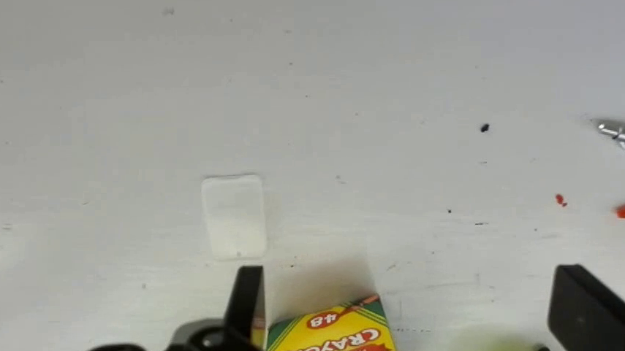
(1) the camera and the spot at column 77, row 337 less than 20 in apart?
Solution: yes
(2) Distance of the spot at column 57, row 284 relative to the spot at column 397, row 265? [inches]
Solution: 8.4 in
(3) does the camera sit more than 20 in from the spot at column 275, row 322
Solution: no
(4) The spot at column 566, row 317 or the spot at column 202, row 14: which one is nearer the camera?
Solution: the spot at column 566, row 317
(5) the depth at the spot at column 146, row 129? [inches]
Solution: 12.3 in
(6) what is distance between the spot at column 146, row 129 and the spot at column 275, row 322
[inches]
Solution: 5.6 in
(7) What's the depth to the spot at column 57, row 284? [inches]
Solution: 13.1 in
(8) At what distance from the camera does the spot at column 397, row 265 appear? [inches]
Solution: 13.0 in
